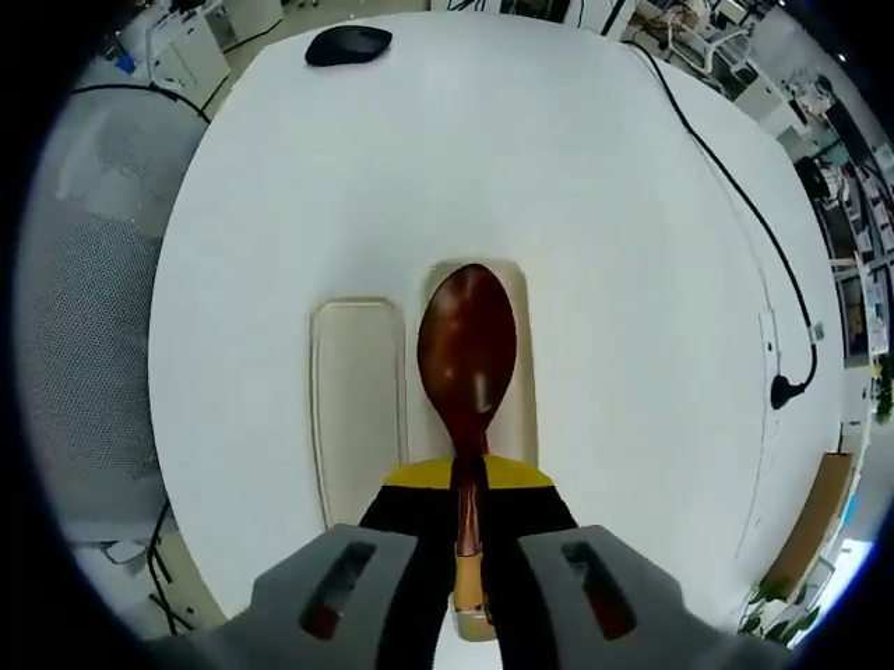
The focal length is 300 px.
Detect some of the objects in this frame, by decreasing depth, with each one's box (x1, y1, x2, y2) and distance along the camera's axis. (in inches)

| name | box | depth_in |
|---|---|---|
| beige rectangular tray | [310, 299, 408, 526] | 6.1 |
| beige rectangular tray | [411, 258, 538, 466] | 6.0 |

